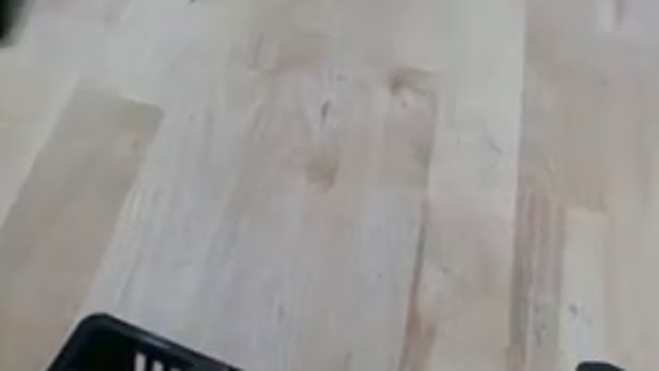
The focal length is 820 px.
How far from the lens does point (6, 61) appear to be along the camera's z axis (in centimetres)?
43.1

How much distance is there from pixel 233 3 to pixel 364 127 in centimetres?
11.8

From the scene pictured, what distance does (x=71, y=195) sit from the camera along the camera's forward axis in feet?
1.251

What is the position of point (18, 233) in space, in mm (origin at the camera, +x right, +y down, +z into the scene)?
(-139, 22, 364)

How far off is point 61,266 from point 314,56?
0.194 metres

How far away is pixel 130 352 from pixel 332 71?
0.230 meters

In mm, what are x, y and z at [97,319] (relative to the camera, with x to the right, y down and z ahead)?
(-81, 47, 282)

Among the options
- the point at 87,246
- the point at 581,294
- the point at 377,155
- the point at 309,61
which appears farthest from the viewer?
the point at 309,61

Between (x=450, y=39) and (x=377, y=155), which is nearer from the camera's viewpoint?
(x=377, y=155)

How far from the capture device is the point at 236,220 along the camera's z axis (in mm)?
388

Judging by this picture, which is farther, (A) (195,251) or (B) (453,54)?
(B) (453,54)

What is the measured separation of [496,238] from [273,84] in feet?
0.481

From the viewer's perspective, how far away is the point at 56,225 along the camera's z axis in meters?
0.369

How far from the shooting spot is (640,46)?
53.0 cm

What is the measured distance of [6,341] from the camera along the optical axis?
0.328 m

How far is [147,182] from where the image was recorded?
15.53 inches

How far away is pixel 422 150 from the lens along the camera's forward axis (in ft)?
1.440

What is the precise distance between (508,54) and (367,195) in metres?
0.155

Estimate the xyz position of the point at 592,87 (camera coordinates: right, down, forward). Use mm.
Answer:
(157, -59, 497)

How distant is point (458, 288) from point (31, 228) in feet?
0.648

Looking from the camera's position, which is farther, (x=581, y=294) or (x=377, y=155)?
(x=377, y=155)

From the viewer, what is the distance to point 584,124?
474mm

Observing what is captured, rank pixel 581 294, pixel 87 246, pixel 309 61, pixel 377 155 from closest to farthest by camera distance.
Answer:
pixel 87 246, pixel 581 294, pixel 377 155, pixel 309 61
